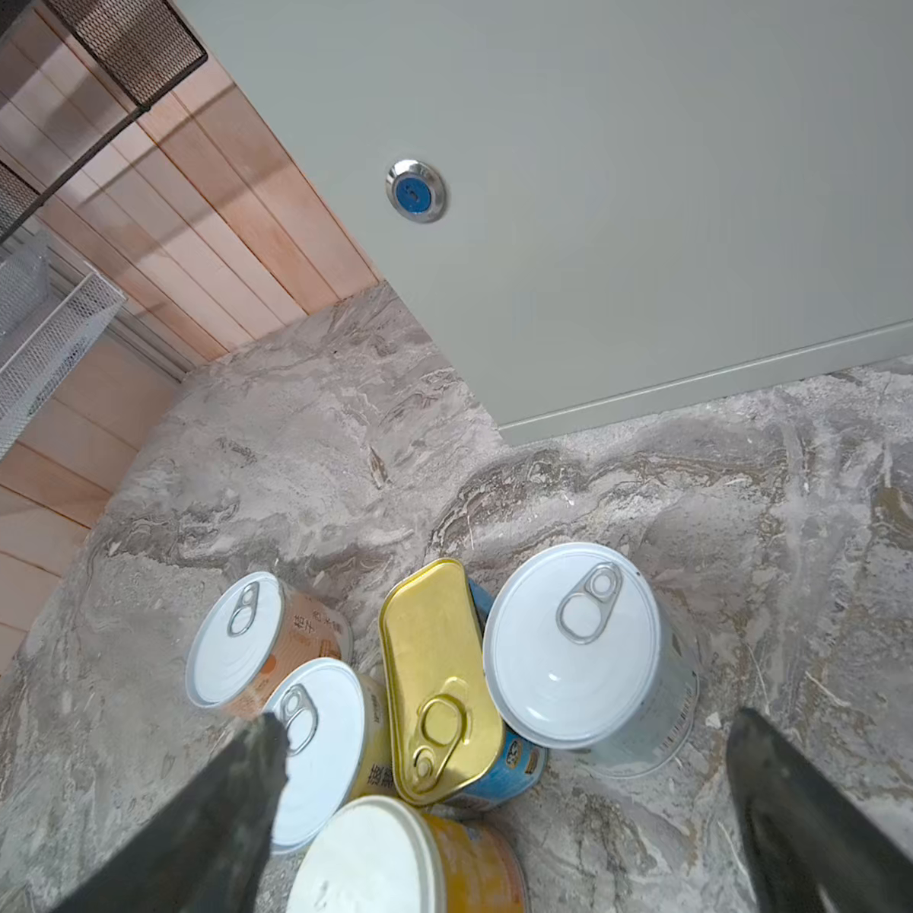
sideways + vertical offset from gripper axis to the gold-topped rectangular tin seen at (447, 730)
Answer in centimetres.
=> left: 2.1 cm; down: 11.2 cm
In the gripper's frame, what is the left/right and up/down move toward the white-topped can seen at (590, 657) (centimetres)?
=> right: 3.5 cm; down: 6.5 cm
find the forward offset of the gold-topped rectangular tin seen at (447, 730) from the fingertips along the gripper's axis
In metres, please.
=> 0.082 m
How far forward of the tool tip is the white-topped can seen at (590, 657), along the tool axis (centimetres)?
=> 7.6 cm
